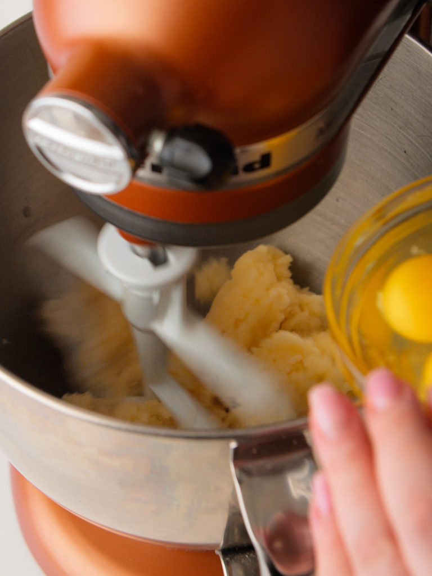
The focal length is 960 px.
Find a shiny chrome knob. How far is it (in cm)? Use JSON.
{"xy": [80, 144], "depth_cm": 37.2}
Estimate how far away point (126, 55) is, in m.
0.37
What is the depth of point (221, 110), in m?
0.38
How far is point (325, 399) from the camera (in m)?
0.36
